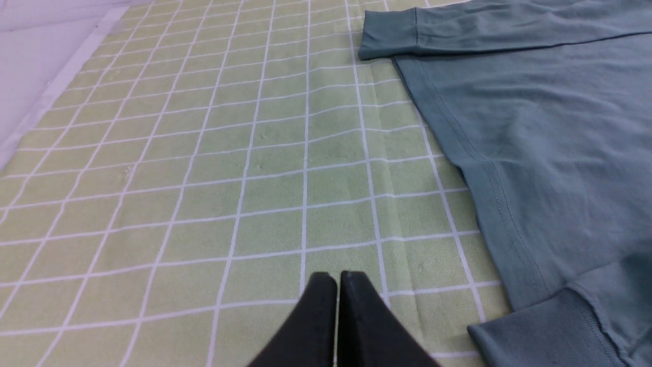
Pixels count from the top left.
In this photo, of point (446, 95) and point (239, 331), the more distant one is point (446, 95).
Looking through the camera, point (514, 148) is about 12.6in away.
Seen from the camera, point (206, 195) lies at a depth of 13.2in.
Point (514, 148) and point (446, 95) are 3.3in apart.
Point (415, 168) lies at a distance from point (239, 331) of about 6.3in.
